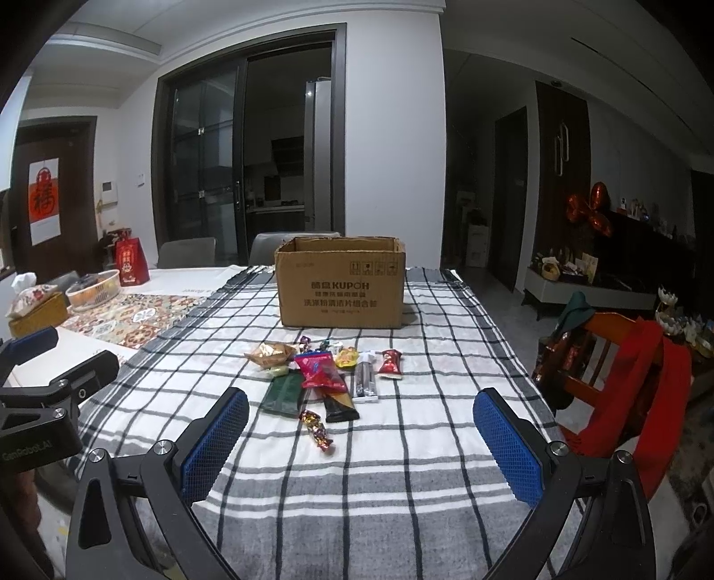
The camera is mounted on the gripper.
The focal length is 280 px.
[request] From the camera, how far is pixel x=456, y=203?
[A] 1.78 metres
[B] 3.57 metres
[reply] B
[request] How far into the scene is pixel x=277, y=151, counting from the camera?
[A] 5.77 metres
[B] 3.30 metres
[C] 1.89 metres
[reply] B
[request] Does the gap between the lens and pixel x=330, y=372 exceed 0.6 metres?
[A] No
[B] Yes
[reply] A
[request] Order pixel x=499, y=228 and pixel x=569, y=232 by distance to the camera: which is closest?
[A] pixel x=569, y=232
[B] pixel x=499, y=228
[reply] A
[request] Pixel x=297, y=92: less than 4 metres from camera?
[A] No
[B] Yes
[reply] B
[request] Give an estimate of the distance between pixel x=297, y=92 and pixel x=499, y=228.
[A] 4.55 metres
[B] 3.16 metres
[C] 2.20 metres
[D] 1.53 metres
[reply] B
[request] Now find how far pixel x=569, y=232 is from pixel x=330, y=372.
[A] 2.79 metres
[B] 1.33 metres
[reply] A
